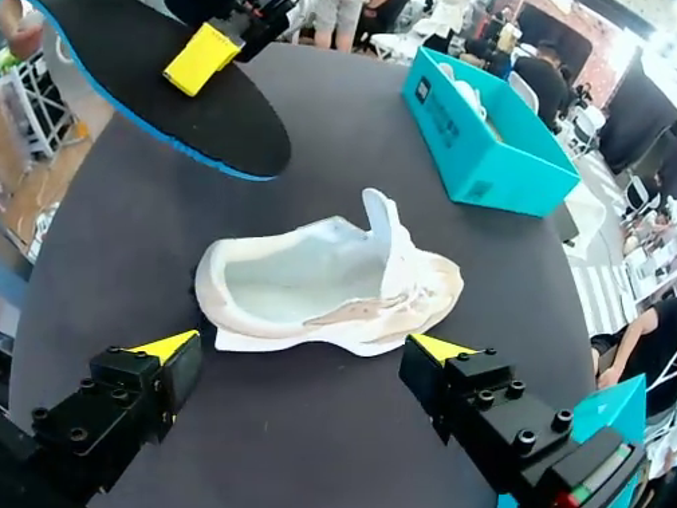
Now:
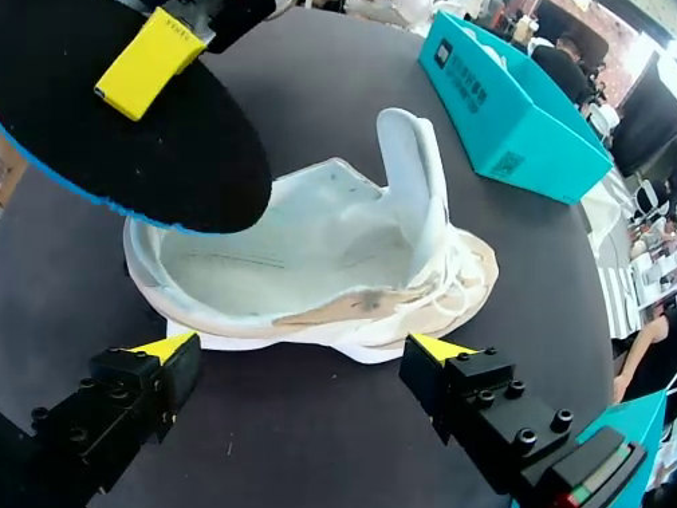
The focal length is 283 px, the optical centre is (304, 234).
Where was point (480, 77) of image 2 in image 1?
[453, 115]
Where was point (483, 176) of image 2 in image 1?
[457, 202]
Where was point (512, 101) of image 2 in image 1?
[479, 138]
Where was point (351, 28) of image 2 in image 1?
[339, 65]
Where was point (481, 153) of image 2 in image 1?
[455, 183]
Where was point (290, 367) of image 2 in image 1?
[307, 363]
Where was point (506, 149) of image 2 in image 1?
[475, 179]
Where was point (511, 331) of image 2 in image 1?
[483, 330]
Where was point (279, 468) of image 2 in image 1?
[303, 442]
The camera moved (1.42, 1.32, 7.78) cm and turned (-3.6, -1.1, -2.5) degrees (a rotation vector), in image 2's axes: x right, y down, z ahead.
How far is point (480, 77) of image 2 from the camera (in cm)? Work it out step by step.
Same point in image 1: (453, 115)
Lens distortion: too large to triangulate
Depth: about 31.3 cm
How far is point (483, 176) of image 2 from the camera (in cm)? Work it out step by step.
Same point in image 1: (457, 202)
Lens distortion: too large to triangulate
Depth: about 34.5 cm
